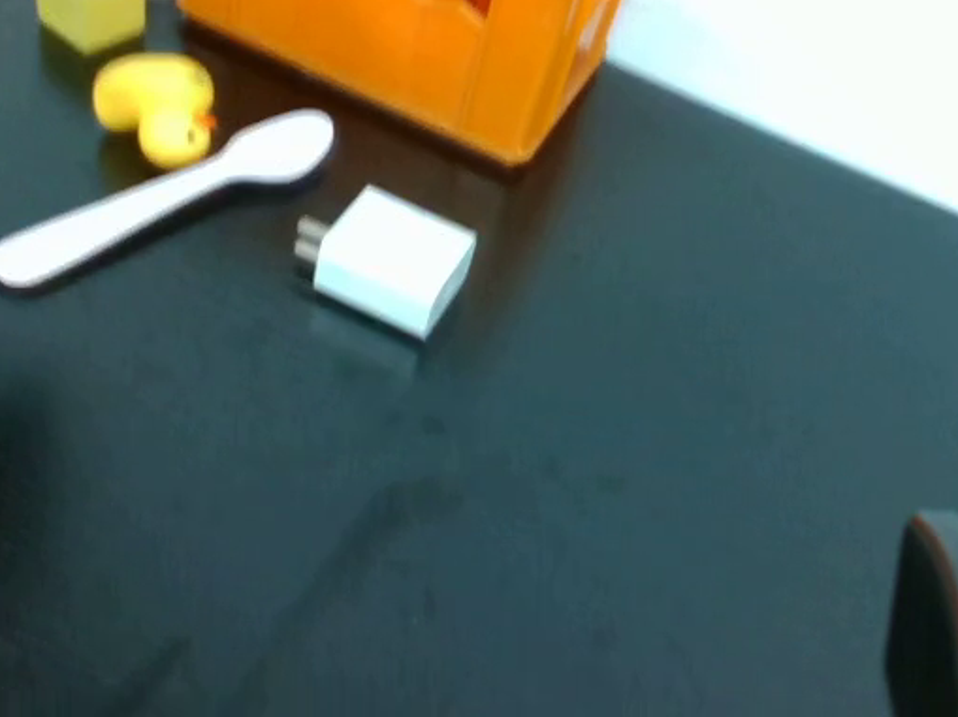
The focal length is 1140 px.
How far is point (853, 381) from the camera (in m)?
0.54
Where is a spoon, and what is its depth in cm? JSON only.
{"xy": [277, 151], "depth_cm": 53.2}
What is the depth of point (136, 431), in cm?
41.5
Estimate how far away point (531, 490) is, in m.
0.44
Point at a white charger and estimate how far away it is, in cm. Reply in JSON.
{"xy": [390, 260], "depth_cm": 47.4}
